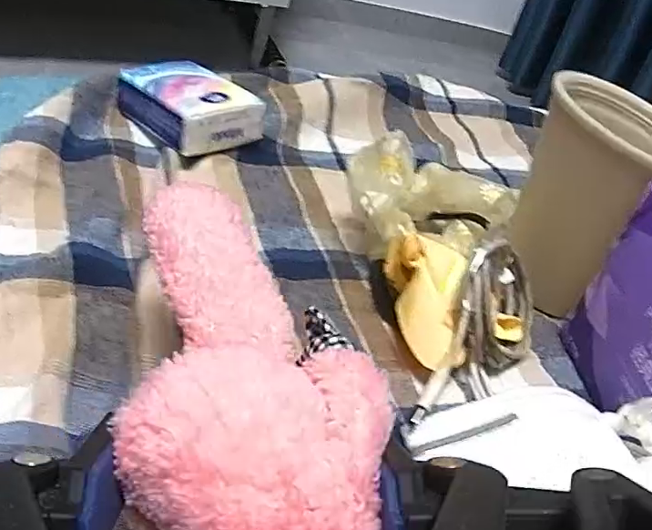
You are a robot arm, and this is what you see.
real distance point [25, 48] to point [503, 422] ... 118.7 cm
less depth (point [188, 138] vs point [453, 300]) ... point [453, 300]
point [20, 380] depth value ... 20.4 cm
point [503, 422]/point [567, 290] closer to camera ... point [503, 422]
